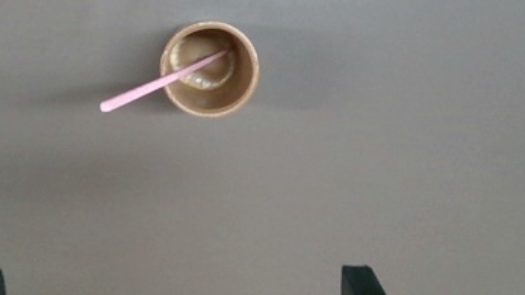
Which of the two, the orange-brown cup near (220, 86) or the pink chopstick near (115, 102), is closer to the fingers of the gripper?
pink chopstick
